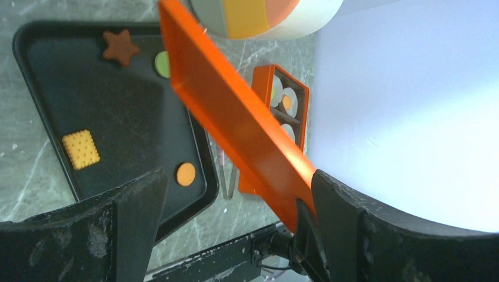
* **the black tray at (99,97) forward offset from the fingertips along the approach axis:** 0.20 metres
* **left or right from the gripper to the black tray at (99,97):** left
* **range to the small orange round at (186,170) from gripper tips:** 0.35 metres
